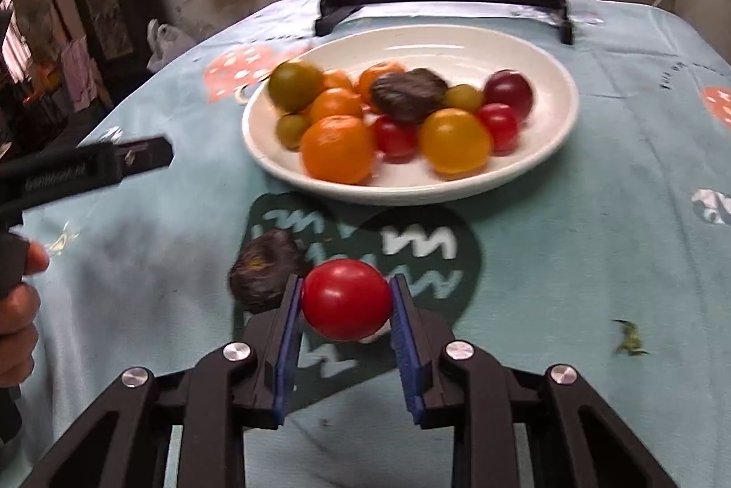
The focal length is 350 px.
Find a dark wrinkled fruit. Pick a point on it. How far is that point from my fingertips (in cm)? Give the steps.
Where the fingertips would meet: pixel (353, 293), depth ≈ 12.9 cm
Dark wrinkled fruit: pixel (265, 275), depth ≈ 15.9 cm
Forward = object depth − fingertip depth = 15.9 − 12.9 = 3.0 cm
Right of the fingertips ≈ -4.1 cm
Down from the fingertips ≈ 0.1 cm
Total distance = √(forward² + right² + down²) = √(3.0² + (-4.1)² + 0.1²) = 5.1 cm
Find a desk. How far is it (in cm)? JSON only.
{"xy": [609, 269], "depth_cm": 14.2}
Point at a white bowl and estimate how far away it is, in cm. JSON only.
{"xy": [552, 144], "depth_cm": 16.6}
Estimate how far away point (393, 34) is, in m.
0.343
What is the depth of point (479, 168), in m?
0.200
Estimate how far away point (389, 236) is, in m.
0.193
